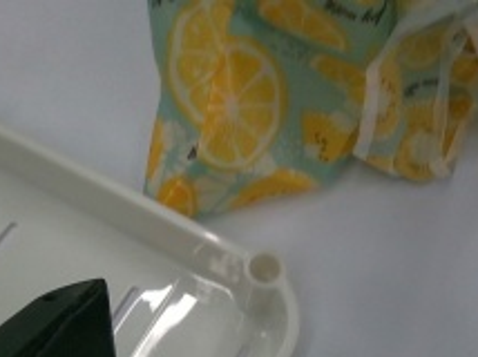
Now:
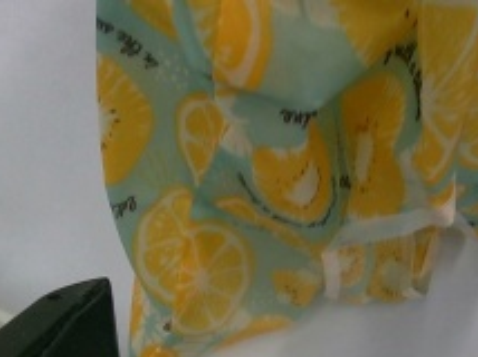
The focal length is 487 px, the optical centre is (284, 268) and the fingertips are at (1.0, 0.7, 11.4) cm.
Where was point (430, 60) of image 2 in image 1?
out of view
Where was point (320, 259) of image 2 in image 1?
[361, 86]
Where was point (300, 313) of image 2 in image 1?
[326, 173]
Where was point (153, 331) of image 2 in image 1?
[174, 163]
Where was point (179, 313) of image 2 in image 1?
[207, 138]
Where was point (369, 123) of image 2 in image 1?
out of view
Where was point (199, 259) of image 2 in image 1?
[232, 83]
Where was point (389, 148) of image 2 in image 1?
out of view
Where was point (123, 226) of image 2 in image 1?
[159, 17]
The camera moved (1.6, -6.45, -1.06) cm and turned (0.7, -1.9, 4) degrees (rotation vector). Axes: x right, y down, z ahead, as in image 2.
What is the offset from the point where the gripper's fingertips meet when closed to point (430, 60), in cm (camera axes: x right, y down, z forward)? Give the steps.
Match in image 1: out of view, so can't triangulate
Depth: about 12.8 cm
Right of the camera = (x - centre x) * depth / focal length = (430 - 284) * 12.8 / 487 = 3.8 cm
Down from the camera = (y - centre y) * depth / focal length = (60 - 268) * 12.8 / 487 = -5.5 cm
From the fingertips = (right, down, depth) - fingertips = (3.8, -5.5, 12.8) - (1.0, 0.7, 11.4) = (2.8, -6.2, 1.4) cm
If I closed now, would that point be between the fingertips? no
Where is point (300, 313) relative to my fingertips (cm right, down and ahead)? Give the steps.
Match in image 1: (326, 173)
Lens distortion: small
Without the rotation = (326, 173) rotated by (-0.7, 1.9, -4) degrees = (336, 176)
Disparity in y = 176 - 313 = -137 px
Pixels from centre = 176 - 268 = -92 px
Depth = (focal length * move down - pixels from centre * move ahead) / disparity = (487 * (-6.45) - (-92) * (-1.06)) / (-137) = (-3141.15 - 97.52) / (-137) = -3238.67 / (-137) = 23.6 cm
Right of the camera = (x - centre x) * depth / focal length = (300 - 284) * 23.6 / 487 = 0.8 cm
Down from the camera = (y - centre y) * depth / focal length = (313 - 268) * 23.6 / 487 = 2.2 cm
From the fingertips = (right, down, depth) - fingertips = (0.8, 2.2, 23.6) - (1.0, 0.7, 11.4) = (-0.2, 1.5, 12.2) cm
If I closed now, would that point be between the fingertips? no
